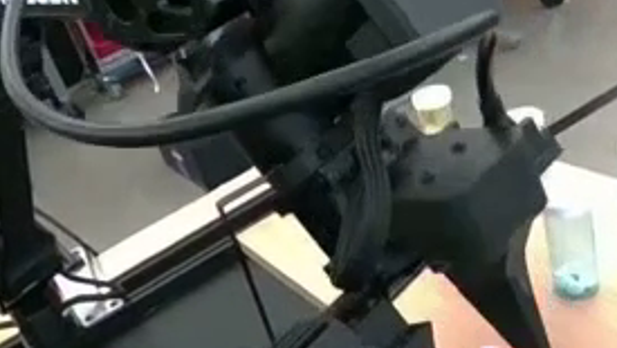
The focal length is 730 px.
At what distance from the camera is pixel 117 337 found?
740 mm

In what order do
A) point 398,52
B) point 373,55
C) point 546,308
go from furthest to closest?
point 546,308, point 373,55, point 398,52

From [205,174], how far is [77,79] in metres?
2.013

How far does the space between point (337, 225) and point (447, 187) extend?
53 millimetres

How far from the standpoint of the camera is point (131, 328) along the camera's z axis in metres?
0.745

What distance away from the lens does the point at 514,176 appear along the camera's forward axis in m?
0.292

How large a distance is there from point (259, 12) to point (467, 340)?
0.684 feet

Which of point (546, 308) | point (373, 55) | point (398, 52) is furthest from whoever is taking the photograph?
point (546, 308)

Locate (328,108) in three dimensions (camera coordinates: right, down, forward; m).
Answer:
(0.007, -0.026, 0.302)

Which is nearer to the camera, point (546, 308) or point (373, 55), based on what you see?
point (373, 55)

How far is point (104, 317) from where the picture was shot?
0.747 m

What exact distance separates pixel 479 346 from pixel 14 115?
38.2 centimetres

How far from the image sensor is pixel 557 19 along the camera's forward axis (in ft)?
11.687

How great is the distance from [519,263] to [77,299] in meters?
0.549

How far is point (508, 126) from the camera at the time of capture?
11.71 inches

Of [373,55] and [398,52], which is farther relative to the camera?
[373,55]

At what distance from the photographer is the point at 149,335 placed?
72.9 centimetres

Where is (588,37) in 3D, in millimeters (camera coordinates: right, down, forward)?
(1172, -566, 3282)

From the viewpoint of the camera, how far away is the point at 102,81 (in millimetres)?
4485

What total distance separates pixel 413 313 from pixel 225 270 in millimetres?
406

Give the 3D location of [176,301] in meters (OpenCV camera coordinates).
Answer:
(-0.145, 0.140, 0.770)

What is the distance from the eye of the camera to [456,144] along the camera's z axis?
301 mm
